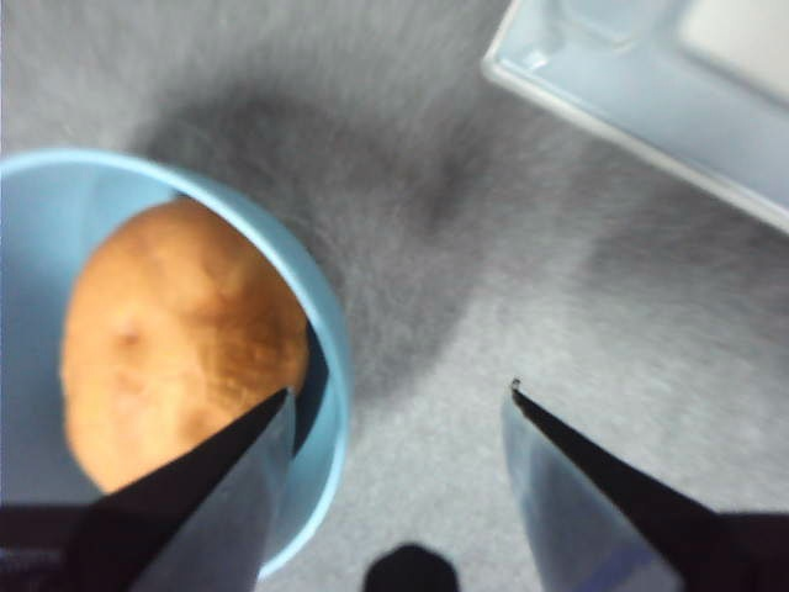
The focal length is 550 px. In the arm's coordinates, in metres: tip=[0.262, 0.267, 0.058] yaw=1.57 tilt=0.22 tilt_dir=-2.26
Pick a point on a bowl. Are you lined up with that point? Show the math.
Bowl: pixel (67, 197)
Going straight down, the gripper lands at: (428, 340)
Gap right in the picture ≈ -0.092 m
Gap up in the picture ≈ 0.046 m
Picture right, in the arm's axes = (cos(yaw), sin(yaw)) = (cos(1.57), sin(1.57)) = (0.001, 1.000)
Picture up, in the arm's axes = (-sin(yaw), cos(yaw)) = (-1.000, 0.001)
Move = gap right × picture right + gap up × picture up = -0.092 × (0.001, 1.000) + 0.046 × (-1.000, 0.001) = (-0.046, -0.092) m
New position = tip + move = (0.262, 0.267) + (-0.046, -0.092) = (0.216, 0.175) m
Distance to move = √((-0.046)² + (-0.092)²) = 0.103 m
Lined up (within 0.02 m)? 0.103 ≥ 0.02, so no
